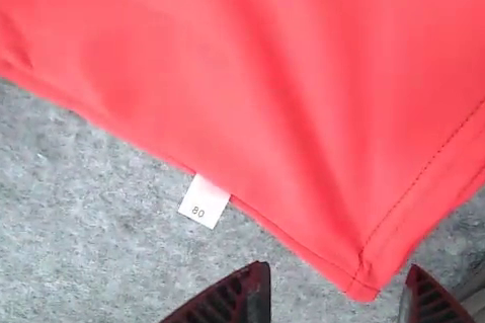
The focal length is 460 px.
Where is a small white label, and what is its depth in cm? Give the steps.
Location: (205, 202)
Opposite edges: (186, 192), (223, 211)
Size in the image = sqrt((223 - 186)**2 + (211 - 192)**2) = 42 px
True size ~ 1.7 cm
Depth = focal length * true size / size in the image = 460 * 1.7 / 42 = 18.6 cm
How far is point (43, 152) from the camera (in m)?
0.188
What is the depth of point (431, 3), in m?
0.142
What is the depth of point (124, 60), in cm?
16.4
